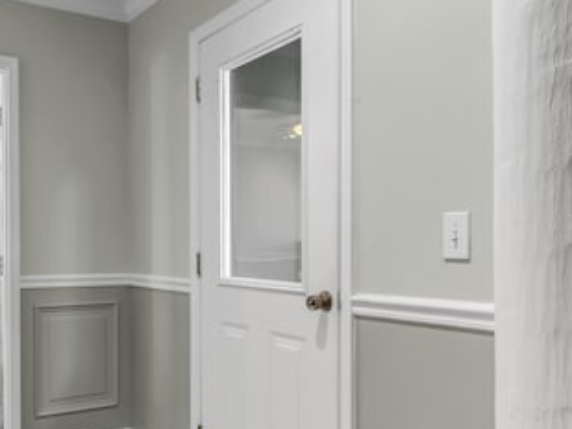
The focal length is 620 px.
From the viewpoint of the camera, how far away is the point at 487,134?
1.58m

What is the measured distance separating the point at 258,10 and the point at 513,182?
156 centimetres

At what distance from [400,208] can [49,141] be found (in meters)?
2.08

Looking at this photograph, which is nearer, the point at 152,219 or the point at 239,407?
the point at 239,407

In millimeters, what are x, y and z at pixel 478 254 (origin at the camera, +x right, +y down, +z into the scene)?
(473, 103, 1585)

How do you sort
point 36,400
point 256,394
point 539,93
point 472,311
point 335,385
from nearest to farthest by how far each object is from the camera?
point 539,93 → point 472,311 → point 335,385 → point 256,394 → point 36,400

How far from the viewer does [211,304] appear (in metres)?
2.63

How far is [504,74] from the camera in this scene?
1153 millimetres

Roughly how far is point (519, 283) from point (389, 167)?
0.77m

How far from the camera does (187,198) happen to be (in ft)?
9.32

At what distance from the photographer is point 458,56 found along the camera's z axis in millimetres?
1668

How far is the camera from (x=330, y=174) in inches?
79.7

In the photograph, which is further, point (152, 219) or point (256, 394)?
point (152, 219)

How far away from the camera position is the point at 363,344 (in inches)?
73.9

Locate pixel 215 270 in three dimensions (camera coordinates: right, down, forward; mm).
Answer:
(-304, 244, 2622)

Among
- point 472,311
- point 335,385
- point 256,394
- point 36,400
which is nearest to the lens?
point 472,311

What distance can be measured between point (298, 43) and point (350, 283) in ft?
2.94

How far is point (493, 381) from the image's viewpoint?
153cm

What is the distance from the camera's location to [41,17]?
318cm

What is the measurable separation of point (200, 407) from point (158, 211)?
3.30 feet

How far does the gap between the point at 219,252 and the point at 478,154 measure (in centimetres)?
129

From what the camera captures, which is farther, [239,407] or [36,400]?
[36,400]

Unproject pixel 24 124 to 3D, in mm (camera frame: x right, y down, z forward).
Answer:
(-1322, -453, 3070)
